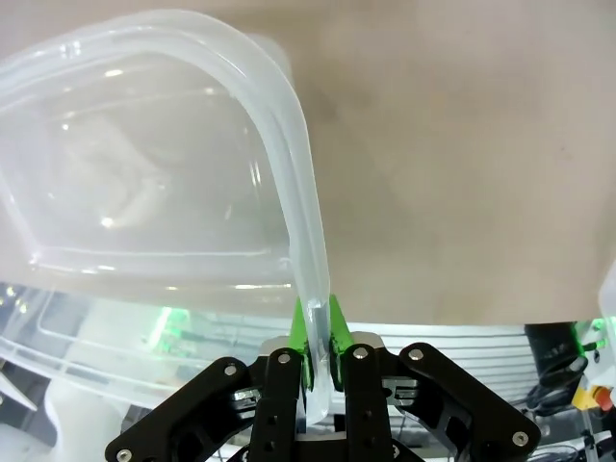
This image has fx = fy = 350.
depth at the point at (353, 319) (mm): 266
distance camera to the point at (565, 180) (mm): 169
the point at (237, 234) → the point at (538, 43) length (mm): 204
